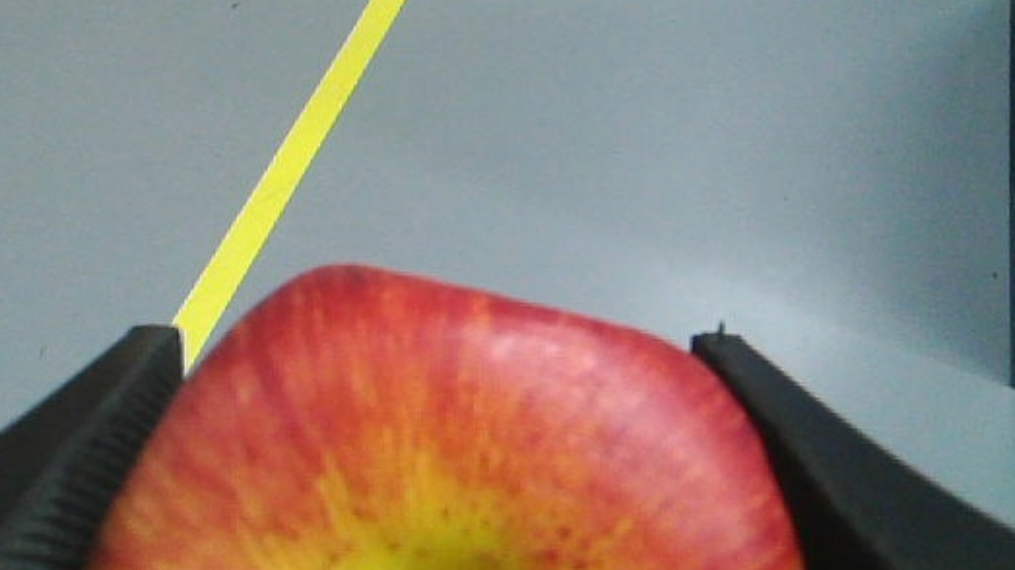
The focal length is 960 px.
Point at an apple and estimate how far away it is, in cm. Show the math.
Pixel: (406, 466)
Edges: (140, 460), (765, 460)
Size in the image = 765 - 140 = 625 px
Actual size ~ 6.2 cm
Depth = focal length * actual size / size in the image = 960 * 6.2 / 625 = 9.5 cm
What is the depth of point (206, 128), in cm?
148.5
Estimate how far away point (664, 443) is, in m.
0.093
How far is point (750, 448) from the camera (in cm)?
9.7
